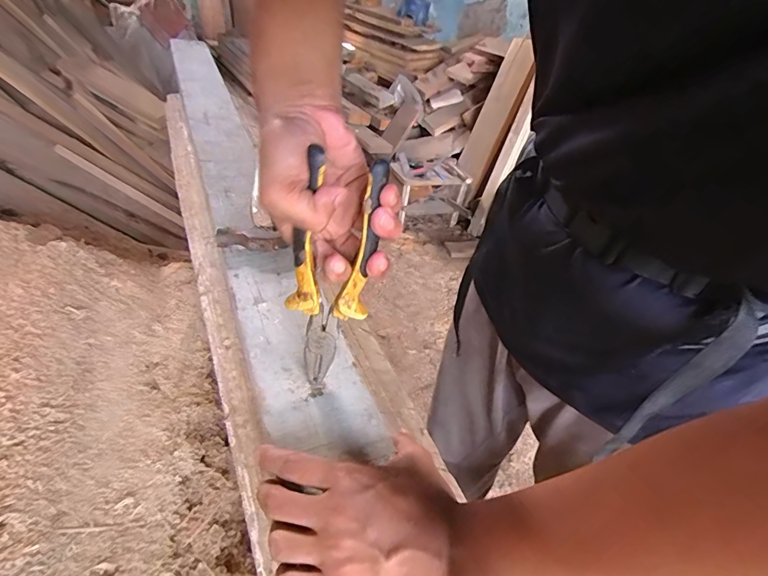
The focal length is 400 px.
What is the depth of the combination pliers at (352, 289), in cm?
31.5
